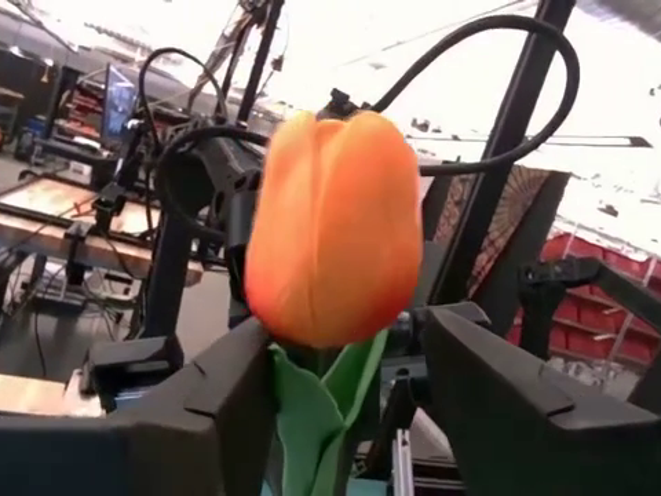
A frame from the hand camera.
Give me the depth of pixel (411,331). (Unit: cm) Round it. 22 cm, roughly.
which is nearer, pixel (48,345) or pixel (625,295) It's pixel (625,295).
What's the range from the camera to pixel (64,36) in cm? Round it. 450 cm from the camera.
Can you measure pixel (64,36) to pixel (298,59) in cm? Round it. ~242 cm
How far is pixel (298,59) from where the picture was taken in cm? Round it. Its depth is about 465 cm.
